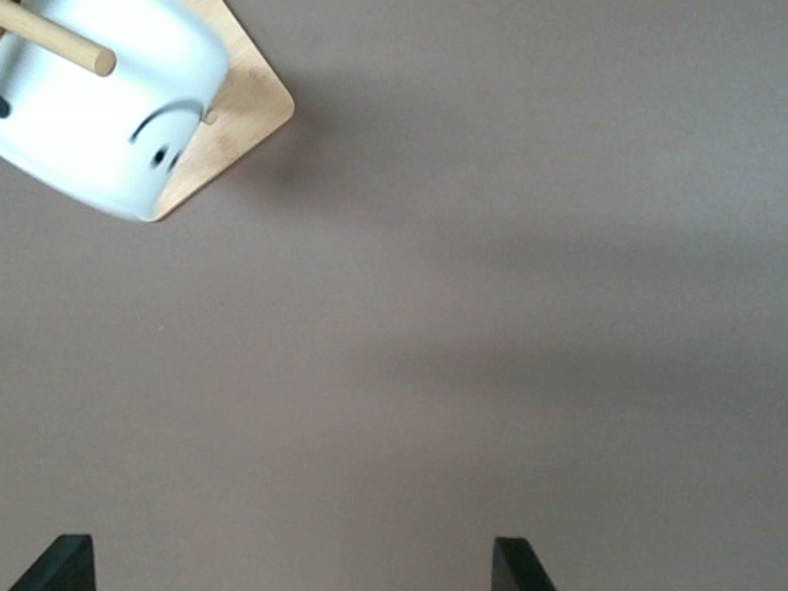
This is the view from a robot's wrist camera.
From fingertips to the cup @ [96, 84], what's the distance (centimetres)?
19.4

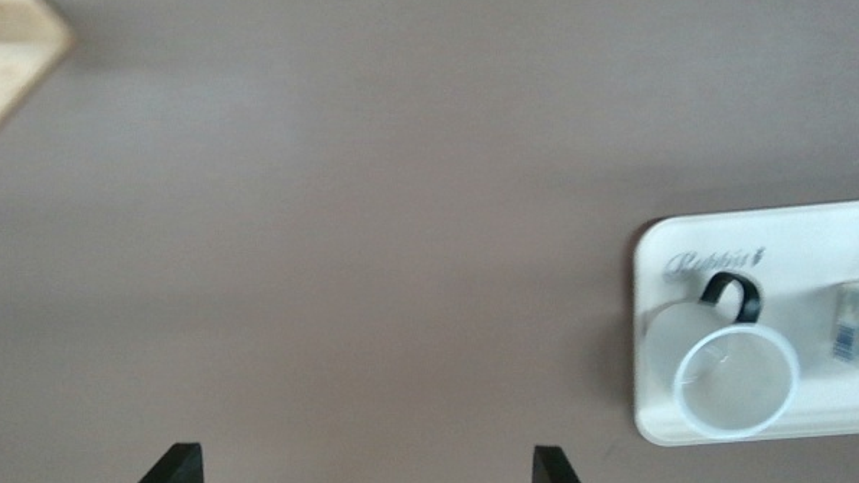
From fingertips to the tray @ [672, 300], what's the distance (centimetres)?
43.0

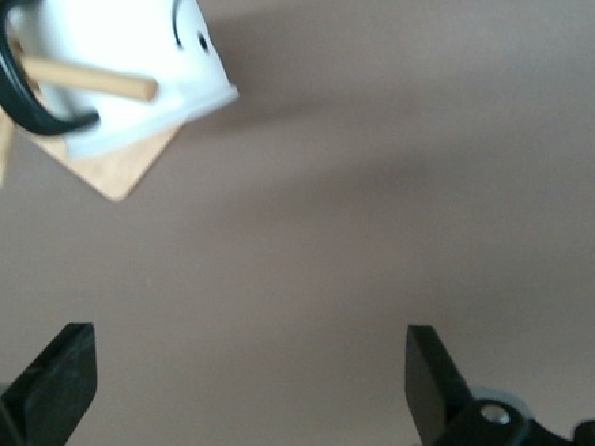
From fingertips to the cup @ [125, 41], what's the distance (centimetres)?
14.3

